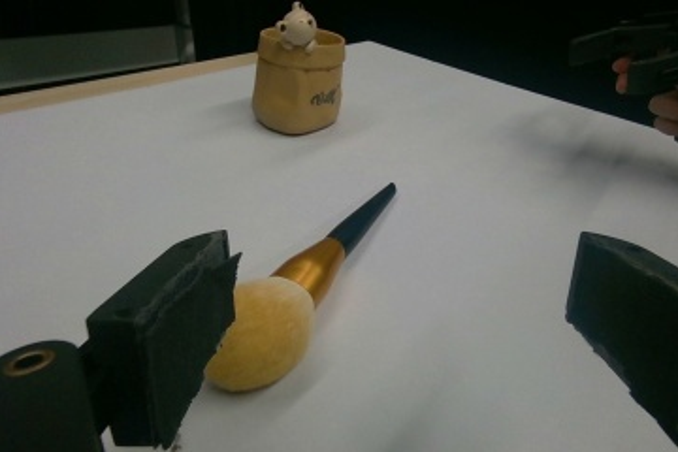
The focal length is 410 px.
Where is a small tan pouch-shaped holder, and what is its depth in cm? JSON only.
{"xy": [296, 80], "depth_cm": 34.1}
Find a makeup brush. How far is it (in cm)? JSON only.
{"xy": [260, 351], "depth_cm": 16.2}
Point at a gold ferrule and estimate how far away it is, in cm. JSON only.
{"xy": [311, 268], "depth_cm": 20.7}
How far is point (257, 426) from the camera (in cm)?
16.4
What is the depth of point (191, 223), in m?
0.257
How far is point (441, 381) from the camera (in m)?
0.192
